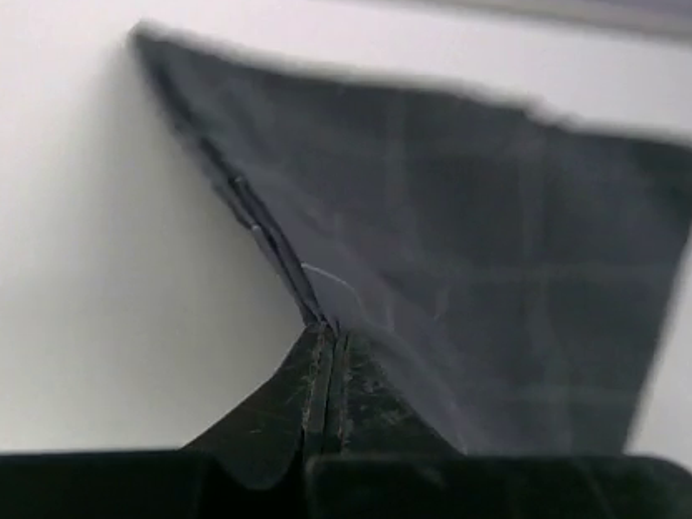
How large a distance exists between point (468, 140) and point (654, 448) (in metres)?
0.246

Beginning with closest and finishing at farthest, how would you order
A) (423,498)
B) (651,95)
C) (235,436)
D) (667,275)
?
1. (423,498)
2. (235,436)
3. (667,275)
4. (651,95)

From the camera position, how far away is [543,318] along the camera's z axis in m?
0.396

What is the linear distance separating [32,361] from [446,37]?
0.387m

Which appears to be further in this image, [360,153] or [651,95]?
[651,95]

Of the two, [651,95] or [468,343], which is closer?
[468,343]

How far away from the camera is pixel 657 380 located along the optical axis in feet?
1.492

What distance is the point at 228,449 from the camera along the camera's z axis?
0.081m

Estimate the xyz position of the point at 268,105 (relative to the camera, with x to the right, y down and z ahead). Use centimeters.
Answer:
(-4.8, -9.6, 41.0)

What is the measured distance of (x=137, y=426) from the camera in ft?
1.104

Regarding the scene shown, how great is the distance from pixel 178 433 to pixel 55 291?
102mm

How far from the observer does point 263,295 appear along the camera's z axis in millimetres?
387

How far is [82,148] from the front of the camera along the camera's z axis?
39.5cm

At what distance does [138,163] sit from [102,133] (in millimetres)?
29

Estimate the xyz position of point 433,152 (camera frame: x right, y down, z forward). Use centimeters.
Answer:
(5.9, -7.2, 43.7)

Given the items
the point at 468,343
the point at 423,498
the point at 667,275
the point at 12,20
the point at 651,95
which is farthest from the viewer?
the point at 651,95

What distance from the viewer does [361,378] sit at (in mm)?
110

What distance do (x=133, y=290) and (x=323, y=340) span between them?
25.7cm

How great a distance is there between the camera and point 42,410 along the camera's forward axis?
0.329 meters

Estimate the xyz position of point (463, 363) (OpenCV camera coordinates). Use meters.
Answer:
(0.066, 0.058, 0.362)

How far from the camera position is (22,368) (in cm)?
33.5

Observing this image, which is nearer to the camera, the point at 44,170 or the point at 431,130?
the point at 44,170

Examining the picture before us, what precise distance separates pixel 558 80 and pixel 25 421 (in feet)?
1.536
